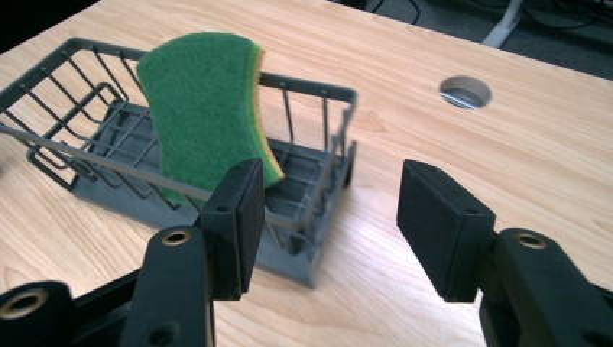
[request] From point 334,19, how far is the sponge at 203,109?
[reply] about 30.0 centimetres
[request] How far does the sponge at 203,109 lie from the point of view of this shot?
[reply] about 18.1 centimetres
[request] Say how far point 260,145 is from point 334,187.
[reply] about 6.6 centimetres
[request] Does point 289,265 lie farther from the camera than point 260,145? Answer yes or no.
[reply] yes
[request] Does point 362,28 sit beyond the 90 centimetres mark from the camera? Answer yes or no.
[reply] no
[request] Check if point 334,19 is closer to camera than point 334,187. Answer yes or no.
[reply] no
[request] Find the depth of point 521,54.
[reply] about 129.7 centimetres
